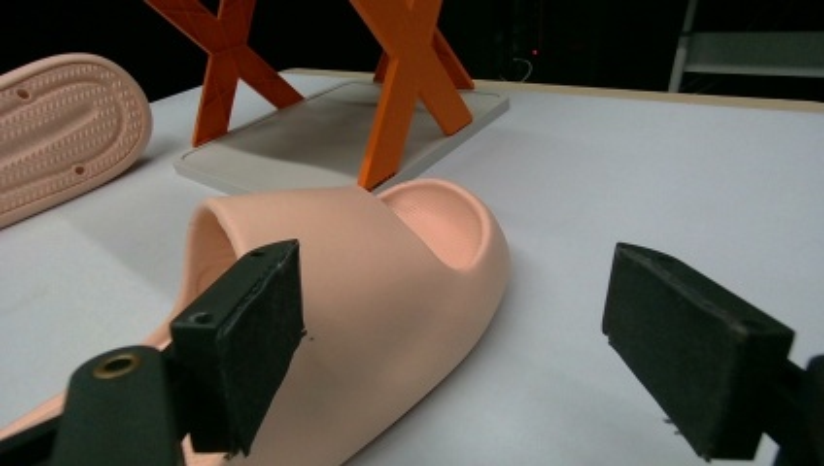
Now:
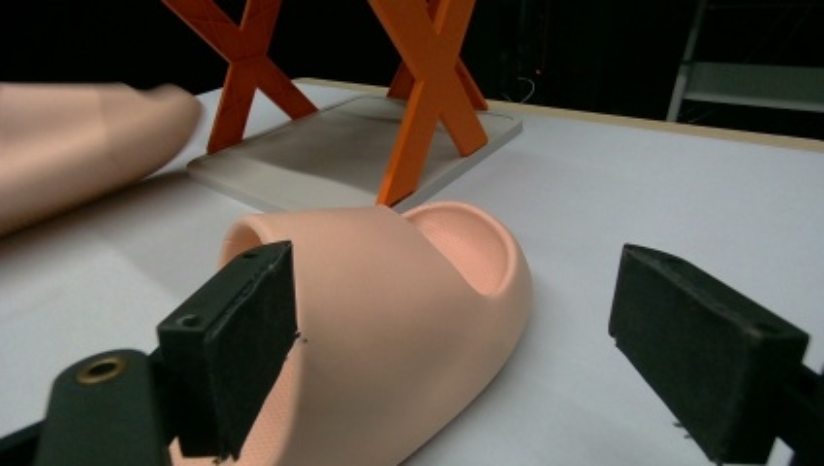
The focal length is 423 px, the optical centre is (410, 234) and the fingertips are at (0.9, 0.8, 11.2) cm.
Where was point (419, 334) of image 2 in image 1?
[387, 310]
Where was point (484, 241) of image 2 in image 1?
[461, 217]
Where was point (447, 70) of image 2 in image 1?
[423, 47]
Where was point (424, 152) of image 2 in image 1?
[404, 132]
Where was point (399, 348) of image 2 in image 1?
[365, 325]
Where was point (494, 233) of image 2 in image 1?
[470, 209]
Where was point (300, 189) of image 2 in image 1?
[283, 177]
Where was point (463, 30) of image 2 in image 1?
[438, 4]
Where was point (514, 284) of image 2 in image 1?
[487, 258]
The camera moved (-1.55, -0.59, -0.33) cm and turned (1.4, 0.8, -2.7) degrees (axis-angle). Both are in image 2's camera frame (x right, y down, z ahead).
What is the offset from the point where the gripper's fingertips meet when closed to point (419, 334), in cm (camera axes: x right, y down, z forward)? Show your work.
Match in image 1: (387, 310)
Lens distortion: small
With the camera's turn undone = (387, 310) rotated by (-1.4, -0.8, 2.7) degrees = (377, 319)
Disparity in x = 377 - 419 = -42 px
Pixels from centre = 377 - 410 = -33 px
Depth = (focal length · move right - pixels from centre · move ahead) / disparity = (423 · (-1.55) - (-33) · (-0.33)) / (-42) = (-655.65 - 10.89) / (-42) = -666.54 / (-42) = 15.9 cm
Right of the camera = (x - centre x) · depth / focal length = (419 - 410) · 15.9 / 423 = 0.3 cm
Down from the camera = (y - centre y) · depth / focal length = (334 - 234) · 15.9 / 423 = 3.8 cm
Offset = (right, down, depth) - fingertips = (0.3, 3.8, 15.9) - (0.9, 0.8, 11.2) = (-0.6, 3.0, 4.7) cm
Between the fingers? no
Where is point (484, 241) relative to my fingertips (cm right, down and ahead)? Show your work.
Match in image 1: (461, 217)
Lens distortion: small
With the camera's turn undone = (461, 217) rotated by (-1.4, -0.8, 2.7) degrees = (455, 230)
Disparity in x = 455 - 484 = -29 px
Pixels from centre = 455 - 410 = 45 px
Depth = (focal length · move right - pixels from centre · move ahead) / disparity = (423 · (-1.55) - 45 · (-0.33)) / (-29) = (-655.65 - (-14.85)) / (-29) = -640.8 / (-29) = 22.1 cm
Right of the camera = (x - centre x) · depth / focal length = (484 - 410) · 22.1 / 423 = 3.9 cm
Down from the camera = (y - centre y) · depth / focal length = (241 - 234) · 22.1 / 423 = 0.4 cm
Offset = (right, down, depth) - fingertips = (3.9, 0.4, 22.1) - (0.9, 0.8, 11.2) = (3.0, -0.4, 10.9) cm
Between the fingers? no
